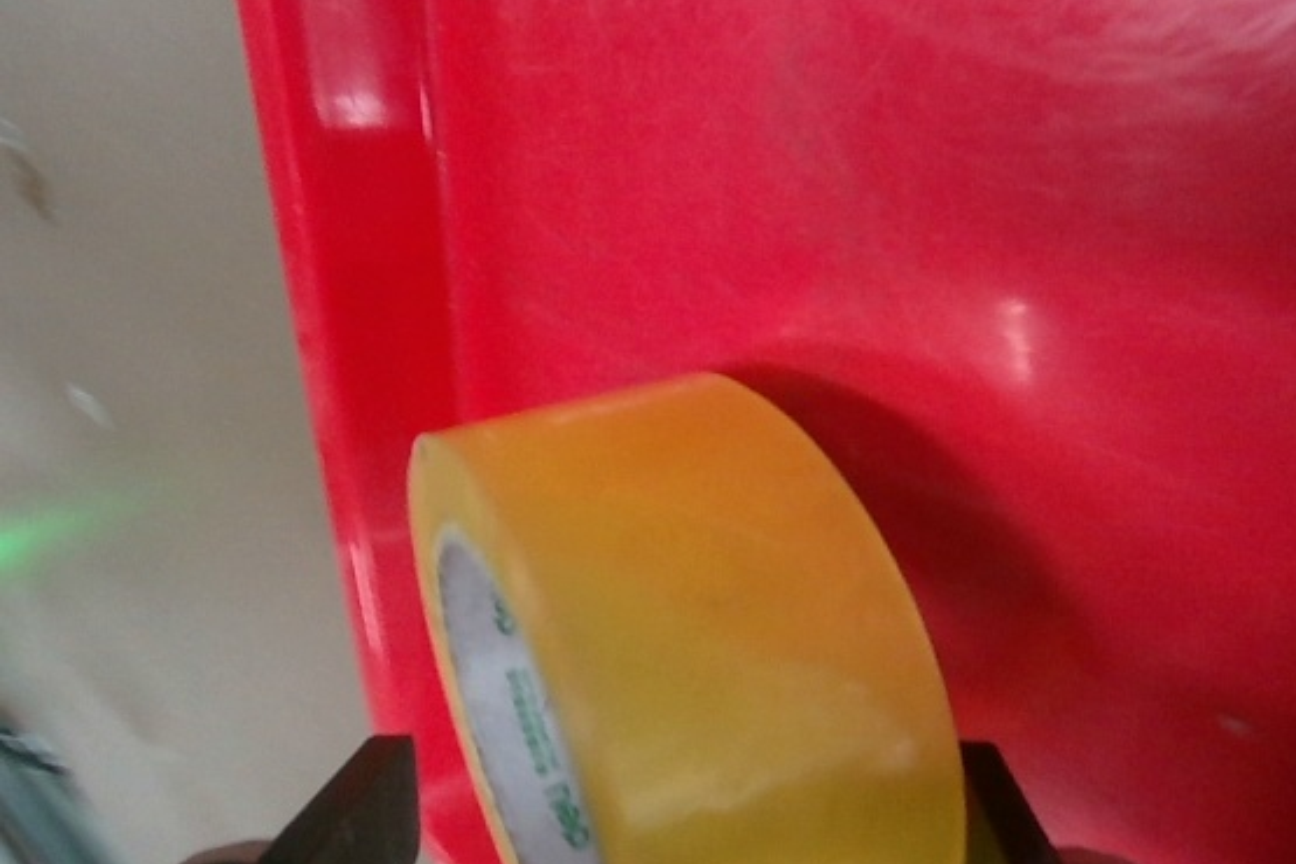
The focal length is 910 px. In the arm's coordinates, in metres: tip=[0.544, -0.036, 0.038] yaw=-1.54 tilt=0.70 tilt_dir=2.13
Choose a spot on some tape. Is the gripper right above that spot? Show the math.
Tape: pixel (727, 666)
Where the gripper would land: (804, 653)
Gap right in the image ≈ 0.026 m (measured in the arm's xy plane; from this camera angle, the point appears left of the landing spot)
Gap up in the image ≈ 0.050 m
Image right, in the arm's axes = (cos(yaw), sin(yaw)) = (cos(-1.54), sin(-1.54)) = (0.031, -1.000)
Image up, in the arm's axes = (-sin(yaw), cos(yaw)) = (1.000, 0.031)
Move = gap right × image right + gap up × image up = 0.026 × (0.031, -1.000) + 0.050 × (1.000, 0.031) = (0.051, -0.024) m
New position = tip + move = (0.544, -0.036) + (0.051, -0.024) = (0.595, -0.060) m
Length of the move = √(0.051² + (-0.024)²) = 0.056 m
Lined up (within 0.02 m)? 0.056 ≥ 0.02, so no
